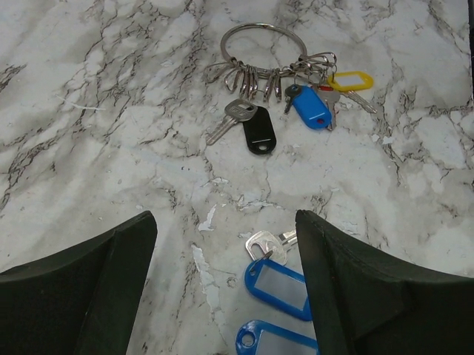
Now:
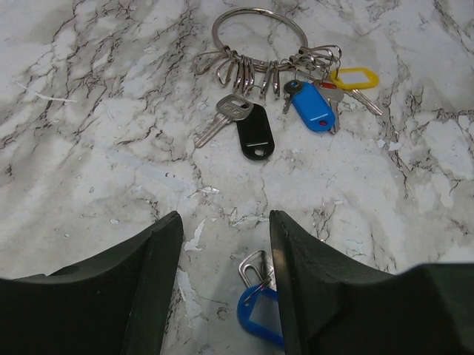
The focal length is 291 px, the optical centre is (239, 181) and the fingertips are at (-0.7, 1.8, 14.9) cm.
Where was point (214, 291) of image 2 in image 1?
[224, 263]
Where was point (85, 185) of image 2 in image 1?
[114, 177]
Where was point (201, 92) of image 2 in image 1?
[211, 98]
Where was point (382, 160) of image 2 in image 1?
[376, 153]
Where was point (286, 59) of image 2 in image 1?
[286, 66]
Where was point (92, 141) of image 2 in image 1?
[119, 142]
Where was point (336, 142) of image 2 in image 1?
[333, 137]
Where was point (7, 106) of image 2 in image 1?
[49, 115]
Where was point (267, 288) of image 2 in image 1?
[269, 260]
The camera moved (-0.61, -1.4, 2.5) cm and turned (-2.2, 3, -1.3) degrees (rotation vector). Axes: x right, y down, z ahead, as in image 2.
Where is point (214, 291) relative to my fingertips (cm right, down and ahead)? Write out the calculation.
Same point in image 1: (224, 263)
Lens distortion: small
Corrected for the turn = (224, 263) rotated by (2.2, -3, 1.3) degrees = (207, 251)
Disparity in y = 251 - 291 = -40 px
Pixels from centre = 251 - 181 = 70 px
Depth = (focal length * move down - pixels from centre * move ahead) / disparity = (291 * (-1.4) - 70 * 2.5) / (-40) = (-407.4 - 175) / (-40) = -582.4 / (-40) = 14.6 cm
Right of the camera = (x - centre x) * depth / focal length = (214 - 239) * 14.6 / 291 = -1.3 cm
Down from the camera = (y - centre y) * depth / focal length = (291 - 181) * 14.6 / 291 = 5.5 cm
From the fingertips = (right, down, depth) - fingertips = (-1.3, 5.5, 14.6) - (-0.7, 1.8, 14.9) = (-0.6, 3.7, -0.3) cm
Between the fingers? no
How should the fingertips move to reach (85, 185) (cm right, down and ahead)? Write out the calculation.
Same point in image 1: (114, 177)
Lens distortion: small
Corrected for the turn = (114, 177) rotated by (2.2, -3, 1.3) degrees = (96, 162)
Disparity in y = 162 - 185 = -23 px
Pixels from centre = 162 - 181 = -19 px
Depth = (focal length * move down - pixels from centre * move ahead) / disparity = (291 * (-1.4) - (-19) * 2.5) / (-23) = (-407.4 - (-47.5)) / (-23) = -359.9 / (-23) = 15.6 cm
Right of the camera = (x - centre x) * depth / focal length = (85 - 239) * 15.6 / 291 = -8.3 cm
Down from the camera = (y - centre y) * depth / focal length = (185 - 181) * 15.6 / 291 = 0.2 cm
From the fingertips = (right, down, depth) - fingertips = (-8.3, 0.2, 15.6) - (-0.7, 1.8, 14.9) = (-7.6, -1.6, 0.7) cm
Between the fingers? no
